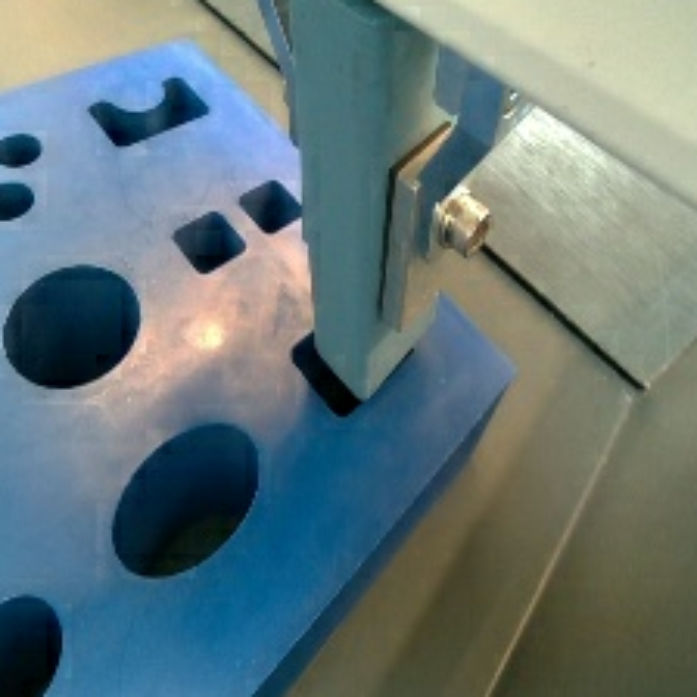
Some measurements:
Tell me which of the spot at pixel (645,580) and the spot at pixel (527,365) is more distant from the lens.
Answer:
The spot at pixel (527,365).
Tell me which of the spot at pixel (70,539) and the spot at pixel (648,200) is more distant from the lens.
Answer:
The spot at pixel (648,200).
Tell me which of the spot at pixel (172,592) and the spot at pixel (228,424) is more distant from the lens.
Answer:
The spot at pixel (228,424).
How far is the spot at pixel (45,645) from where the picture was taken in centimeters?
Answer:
Approx. 13.4 cm.
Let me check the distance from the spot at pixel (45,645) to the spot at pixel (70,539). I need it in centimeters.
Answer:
Approx. 2.6 cm.
